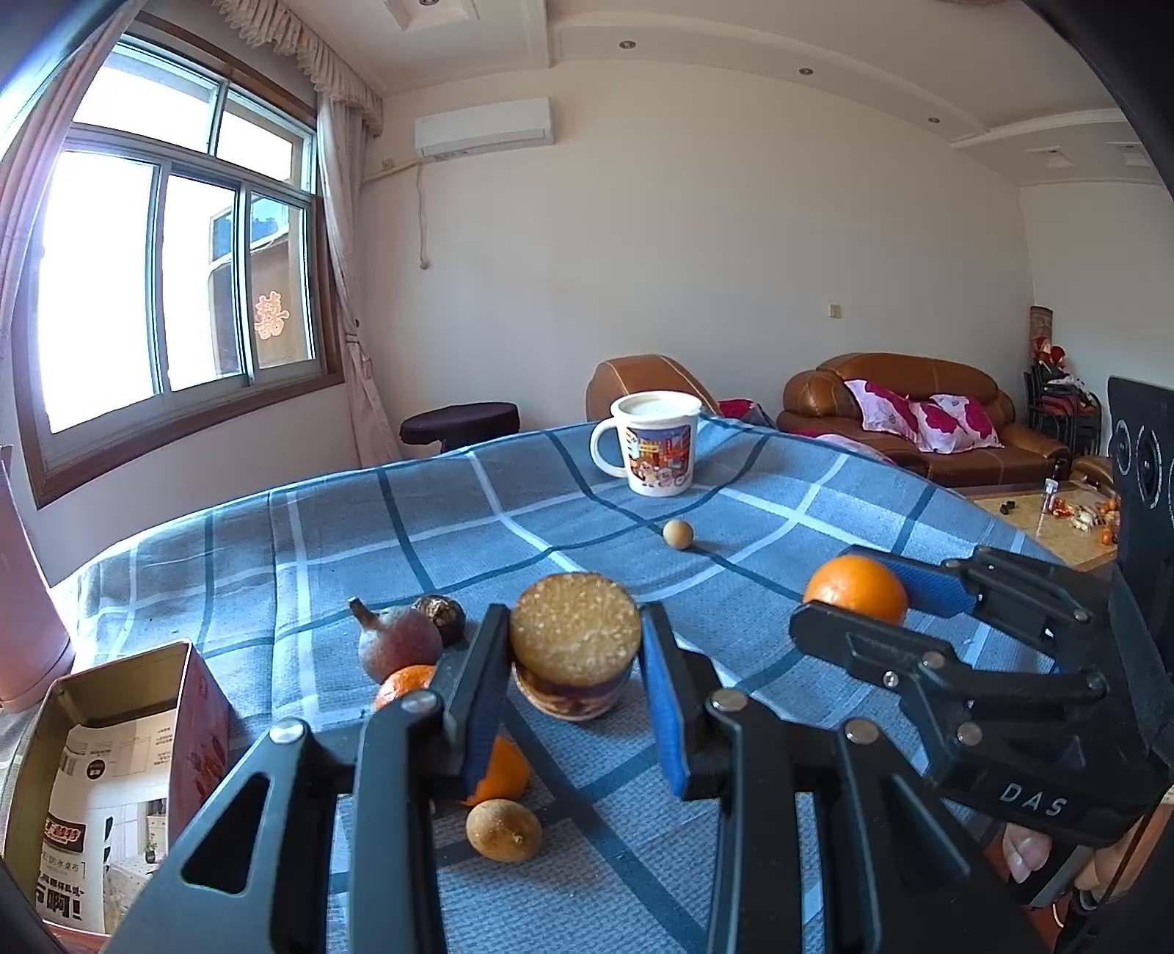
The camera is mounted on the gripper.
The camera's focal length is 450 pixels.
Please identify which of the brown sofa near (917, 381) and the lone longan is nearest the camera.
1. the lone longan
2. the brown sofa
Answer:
1
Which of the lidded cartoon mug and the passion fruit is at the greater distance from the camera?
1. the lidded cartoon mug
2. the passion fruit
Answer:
1
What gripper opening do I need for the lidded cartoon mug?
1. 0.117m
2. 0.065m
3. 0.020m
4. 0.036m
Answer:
1
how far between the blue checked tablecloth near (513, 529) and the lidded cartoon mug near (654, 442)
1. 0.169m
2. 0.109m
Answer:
1
